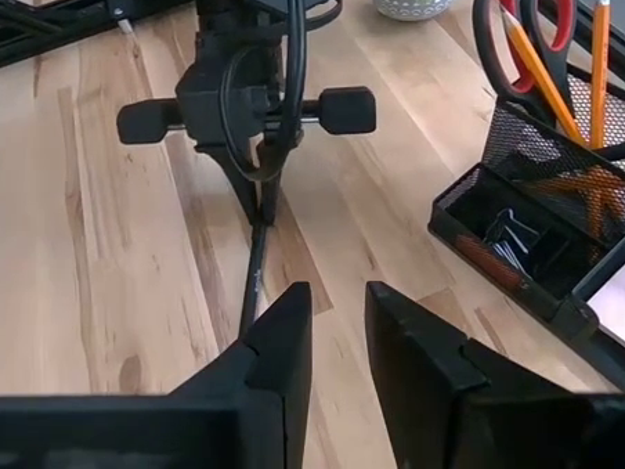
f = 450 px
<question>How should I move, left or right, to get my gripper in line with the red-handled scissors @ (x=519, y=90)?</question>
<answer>right</answer>
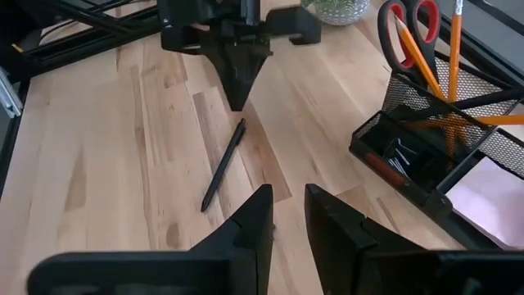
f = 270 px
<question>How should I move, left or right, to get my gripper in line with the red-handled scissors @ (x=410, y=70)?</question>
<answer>right</answer>
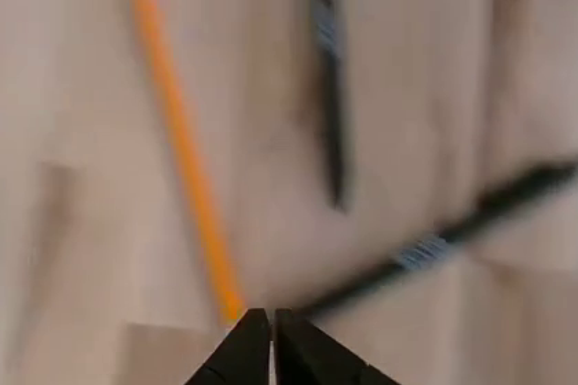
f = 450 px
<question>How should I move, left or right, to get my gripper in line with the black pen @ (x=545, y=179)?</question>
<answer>right</answer>
